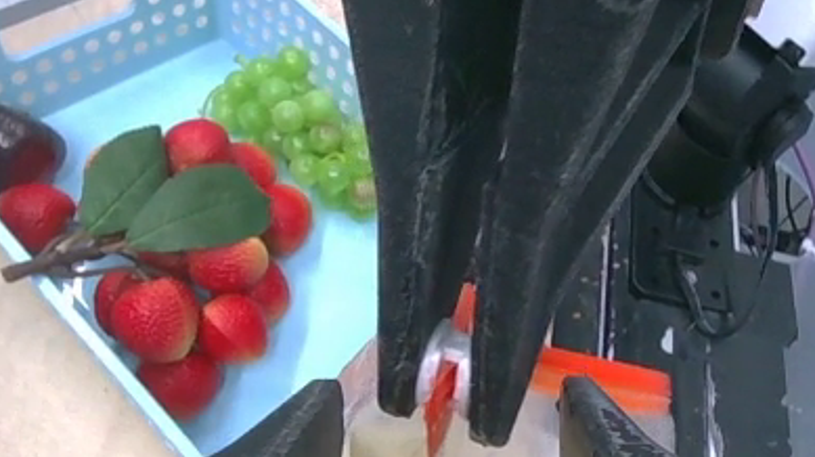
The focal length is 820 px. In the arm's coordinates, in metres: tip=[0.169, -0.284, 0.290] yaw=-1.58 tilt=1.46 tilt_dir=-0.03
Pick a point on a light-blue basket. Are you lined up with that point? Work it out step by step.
Light-blue basket: pixel (206, 1)
Where the gripper would land if lowered vertically: (449, 395)
Offset right in the image ≈ -0.132 m
Offset up in the image ≈ 0.370 m
Image right, in the arm's axes = (cos(yaw), sin(yaw)) = (cos(-1.58), sin(-1.58)) = (-0.009, -1.000)
Image up, in the arm's axes = (-sin(yaw), cos(yaw)) = (1.000, -0.009)
Move = offset right × image right + offset up × image up = -0.132 × (-0.009, -1.000) + 0.370 × (1.000, -0.009) = (0.371, 0.129) m
Target = tip + move = (0.169, -0.284) + (0.371, 0.129) = (0.540, -0.155) m
Distance to move = √(0.371² + 0.129²) = 0.393 m
Lined up (within 0.02 m)? 0.393 ≥ 0.02, so no
